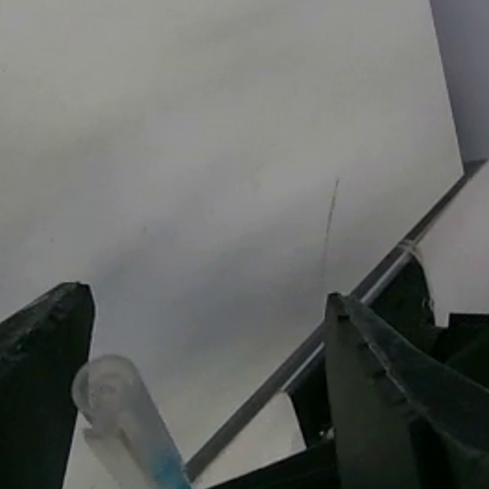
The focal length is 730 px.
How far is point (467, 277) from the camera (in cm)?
70.2
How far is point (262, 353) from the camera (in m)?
0.474
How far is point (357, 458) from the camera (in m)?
0.112
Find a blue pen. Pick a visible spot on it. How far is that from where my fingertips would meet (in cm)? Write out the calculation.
Where the fingertips would meet: pixel (203, 305), depth ≈ 14.9 cm
Blue pen: pixel (128, 438), depth ≈ 14.6 cm
Ahead = object depth − fingertip depth = 14.6 − 14.9 = -0.3 cm
Right of the fingertips ≈ -1.5 cm
Down from the fingertips ≈ 2.6 cm
Straight-line distance = √(ahead² + right² + down²) = √((-0.3)² + (-1.5)² + 2.6²) = 3.0 cm
